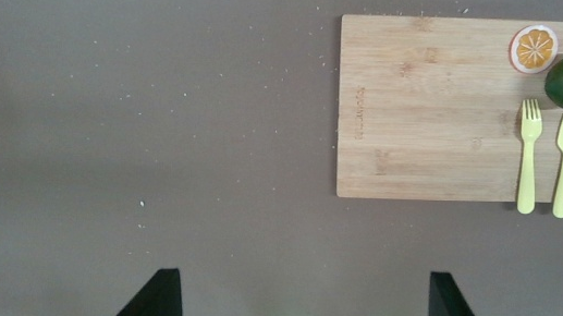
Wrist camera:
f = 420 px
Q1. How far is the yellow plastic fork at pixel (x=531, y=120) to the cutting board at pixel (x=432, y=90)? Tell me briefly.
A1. Roughly 5.0 inches in a straight line.

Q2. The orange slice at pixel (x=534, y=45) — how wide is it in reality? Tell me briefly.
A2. roughly 2.2 inches

